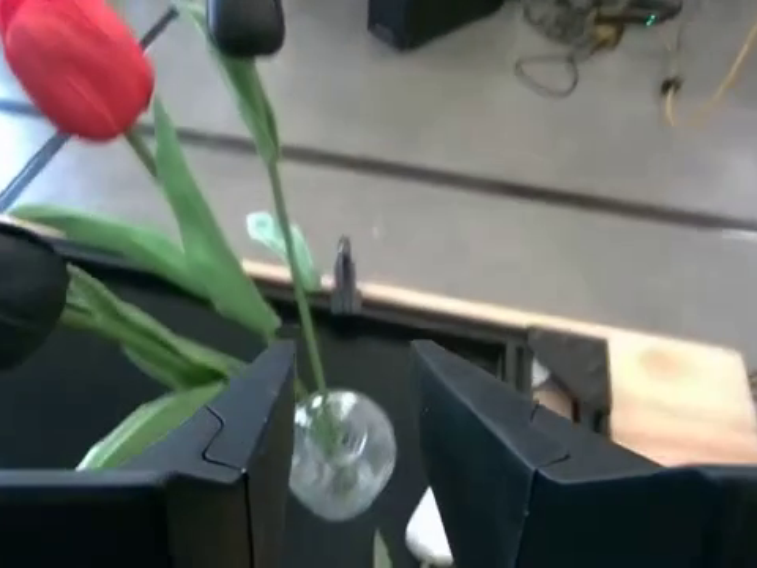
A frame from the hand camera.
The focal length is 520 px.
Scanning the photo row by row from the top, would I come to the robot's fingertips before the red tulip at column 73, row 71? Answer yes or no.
No.

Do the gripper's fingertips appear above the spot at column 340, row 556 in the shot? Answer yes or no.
Yes.

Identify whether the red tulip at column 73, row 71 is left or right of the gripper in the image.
The answer is left.

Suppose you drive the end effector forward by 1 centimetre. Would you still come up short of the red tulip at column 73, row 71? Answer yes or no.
Yes.

